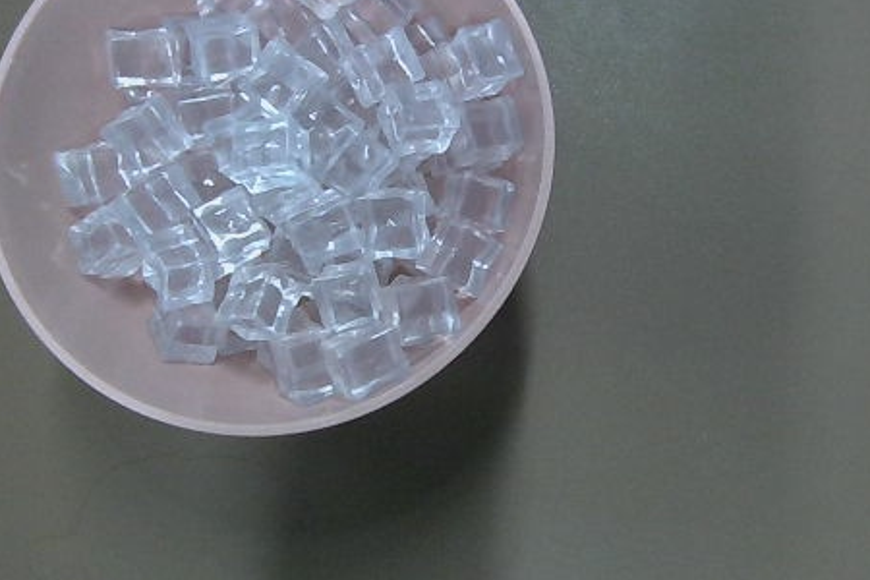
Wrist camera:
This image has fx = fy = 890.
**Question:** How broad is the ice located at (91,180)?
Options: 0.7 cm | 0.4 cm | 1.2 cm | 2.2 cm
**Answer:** 2.2 cm

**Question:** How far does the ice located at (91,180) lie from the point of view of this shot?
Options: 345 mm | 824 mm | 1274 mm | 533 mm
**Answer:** 345 mm

